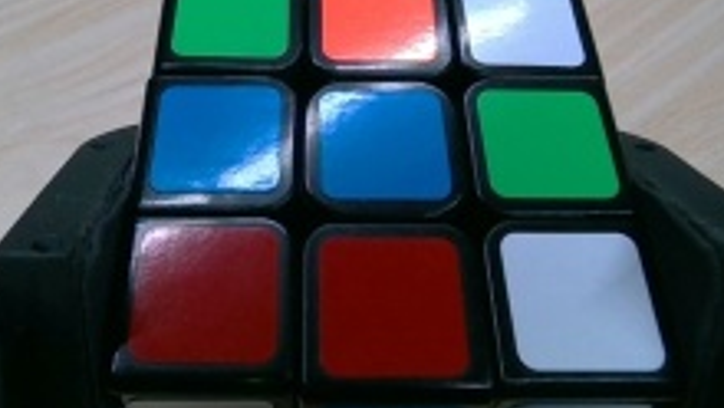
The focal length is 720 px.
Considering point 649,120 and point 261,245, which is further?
point 649,120

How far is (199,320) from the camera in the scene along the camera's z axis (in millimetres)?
67

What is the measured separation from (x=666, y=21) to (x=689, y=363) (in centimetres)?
13.6

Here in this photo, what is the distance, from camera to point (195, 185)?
0.07 metres

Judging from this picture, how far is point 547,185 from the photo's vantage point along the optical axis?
0.08 metres

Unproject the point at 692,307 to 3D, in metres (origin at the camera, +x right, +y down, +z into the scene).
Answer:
(0.031, 0.010, 0.071)

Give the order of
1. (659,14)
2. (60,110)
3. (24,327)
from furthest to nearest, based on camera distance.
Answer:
(659,14), (60,110), (24,327)

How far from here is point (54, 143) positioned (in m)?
0.15

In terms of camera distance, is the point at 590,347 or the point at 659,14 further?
the point at 659,14

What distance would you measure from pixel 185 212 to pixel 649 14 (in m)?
0.15

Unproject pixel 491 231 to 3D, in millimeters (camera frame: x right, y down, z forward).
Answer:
(13, 3, 74)

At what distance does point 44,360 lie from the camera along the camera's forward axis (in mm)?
65

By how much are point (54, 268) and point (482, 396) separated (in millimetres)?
40

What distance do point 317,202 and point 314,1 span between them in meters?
0.03

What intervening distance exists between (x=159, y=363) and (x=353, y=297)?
0.75 inches

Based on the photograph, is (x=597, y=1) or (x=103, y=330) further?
(x=597, y=1)

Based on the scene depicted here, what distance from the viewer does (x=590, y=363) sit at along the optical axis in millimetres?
69

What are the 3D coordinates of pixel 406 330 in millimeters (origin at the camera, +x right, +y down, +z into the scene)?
(4, 12, 69)

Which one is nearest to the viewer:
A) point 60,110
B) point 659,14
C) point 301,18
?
point 301,18

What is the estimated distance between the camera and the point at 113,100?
0.16 metres

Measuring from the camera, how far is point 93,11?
17.3 centimetres

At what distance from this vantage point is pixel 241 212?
73 mm

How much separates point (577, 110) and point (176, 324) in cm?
4.9
